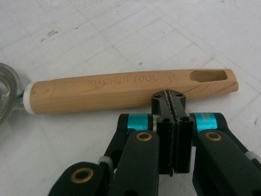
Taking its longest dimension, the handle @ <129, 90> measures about 0.127 m.
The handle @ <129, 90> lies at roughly 0.105 m from the camera.
